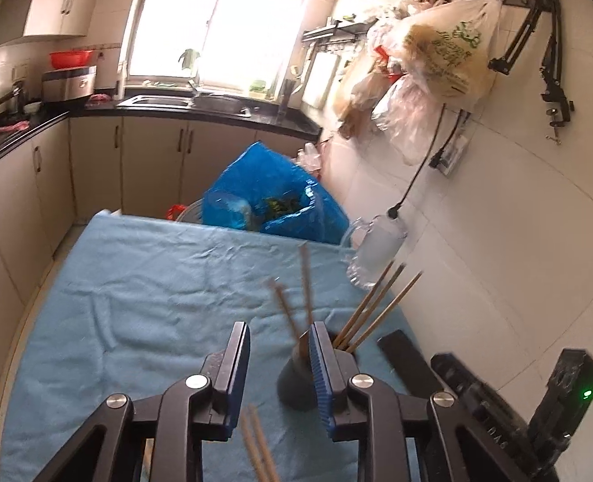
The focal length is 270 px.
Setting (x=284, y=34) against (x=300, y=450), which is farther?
(x=284, y=34)

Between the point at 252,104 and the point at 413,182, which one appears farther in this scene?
the point at 252,104

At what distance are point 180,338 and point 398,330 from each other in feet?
1.338

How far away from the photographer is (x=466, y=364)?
0.475 meters

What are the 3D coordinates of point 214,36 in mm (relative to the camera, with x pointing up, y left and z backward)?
(1445, 536, -1428)

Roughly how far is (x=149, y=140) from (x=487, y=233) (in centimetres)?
149.0

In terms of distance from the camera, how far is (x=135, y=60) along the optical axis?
1.368m

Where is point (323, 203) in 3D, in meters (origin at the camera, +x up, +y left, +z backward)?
(0.115, -0.083, -0.817)

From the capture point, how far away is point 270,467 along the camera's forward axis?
0.240 metres

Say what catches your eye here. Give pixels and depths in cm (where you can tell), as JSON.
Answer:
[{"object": "blue cloth", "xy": [151, 300], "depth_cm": 38.3}, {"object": "glass mug", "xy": [375, 252]}, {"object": "dark round holder", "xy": [298, 384], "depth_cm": 28.9}, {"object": "flat black slab", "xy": [404, 362], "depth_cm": 43.8}, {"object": "blue plastic bag", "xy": [274, 199], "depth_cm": 89.9}]

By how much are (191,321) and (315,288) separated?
0.255 metres

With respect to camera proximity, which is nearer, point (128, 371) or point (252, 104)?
point (128, 371)

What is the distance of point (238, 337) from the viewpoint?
4.09 inches

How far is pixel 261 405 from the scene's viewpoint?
310mm

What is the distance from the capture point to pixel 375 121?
69.6cm

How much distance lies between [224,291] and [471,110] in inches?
26.79

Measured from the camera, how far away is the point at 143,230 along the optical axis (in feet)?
1.660

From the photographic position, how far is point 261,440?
26.8cm
